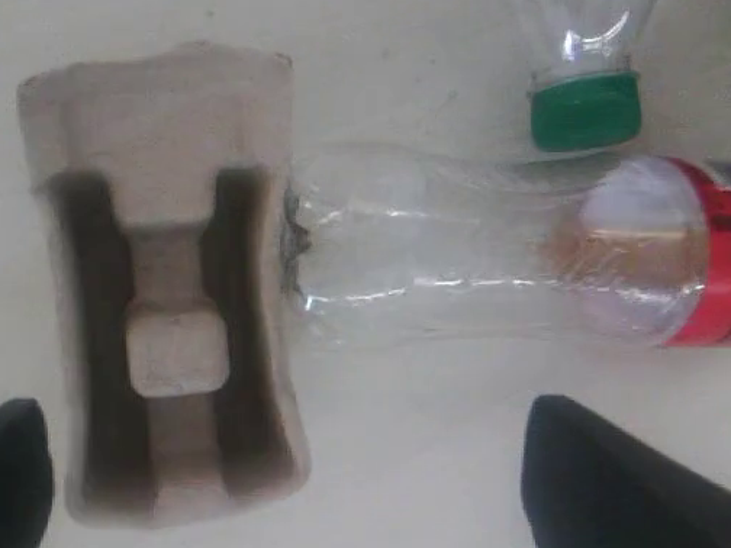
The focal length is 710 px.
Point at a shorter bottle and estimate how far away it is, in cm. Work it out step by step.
Pixel: (414, 245)
Edge pixels: (522, 165), (522, 335)
Size in the image = 335 - 165 = 170 px
Actual size ~ 6.1 cm
Depth = focal length * actual size / size in the image = 710 * 6.1 / 170 = 25.5 cm
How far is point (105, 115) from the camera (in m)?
0.18
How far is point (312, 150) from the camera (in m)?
0.25
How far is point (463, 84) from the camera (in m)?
0.26
